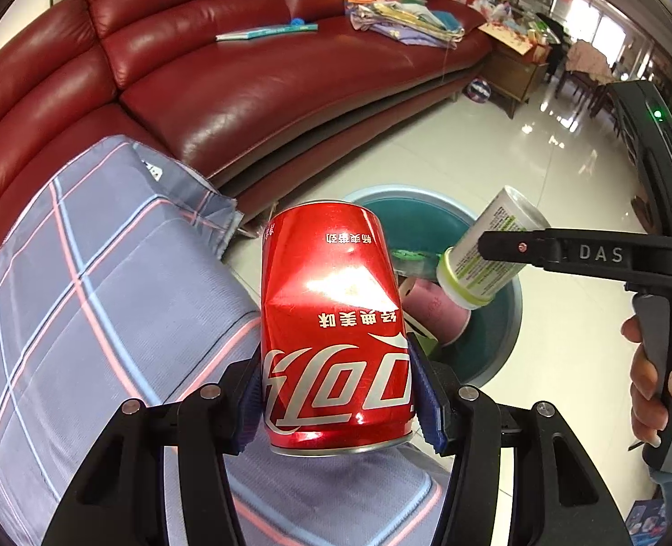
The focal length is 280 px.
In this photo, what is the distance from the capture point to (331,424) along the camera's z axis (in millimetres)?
73

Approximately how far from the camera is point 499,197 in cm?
15.6

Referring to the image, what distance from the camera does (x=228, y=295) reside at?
6.89 inches

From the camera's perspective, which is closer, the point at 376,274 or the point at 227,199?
the point at 376,274

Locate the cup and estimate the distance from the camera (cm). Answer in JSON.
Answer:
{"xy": [475, 274], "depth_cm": 17.6}

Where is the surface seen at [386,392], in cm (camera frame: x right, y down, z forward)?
(1.6, 3.7, 7.9)

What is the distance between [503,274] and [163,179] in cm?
44.7

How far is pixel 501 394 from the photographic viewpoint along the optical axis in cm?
60.2

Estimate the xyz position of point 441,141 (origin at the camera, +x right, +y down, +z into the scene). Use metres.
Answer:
(0.463, -0.581, 1.071)

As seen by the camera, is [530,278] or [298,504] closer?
[298,504]

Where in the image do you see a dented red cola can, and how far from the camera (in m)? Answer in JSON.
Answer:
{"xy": [334, 333], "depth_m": 0.084}

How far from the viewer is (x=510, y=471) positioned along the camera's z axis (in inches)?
19.42

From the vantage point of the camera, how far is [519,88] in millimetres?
1135

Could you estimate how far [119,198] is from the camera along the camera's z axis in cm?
21.1

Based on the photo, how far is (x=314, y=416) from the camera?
0.243 feet

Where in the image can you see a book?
[266, 31]

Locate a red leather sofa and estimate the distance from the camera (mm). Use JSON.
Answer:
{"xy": [264, 81], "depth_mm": 460}

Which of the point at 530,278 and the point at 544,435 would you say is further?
the point at 530,278

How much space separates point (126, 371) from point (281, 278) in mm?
151

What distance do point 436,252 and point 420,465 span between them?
284 mm

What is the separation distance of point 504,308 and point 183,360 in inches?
11.80

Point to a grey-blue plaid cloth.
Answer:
[96,316]

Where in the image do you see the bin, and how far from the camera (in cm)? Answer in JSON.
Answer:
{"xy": [503, 320], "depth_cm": 25.5}
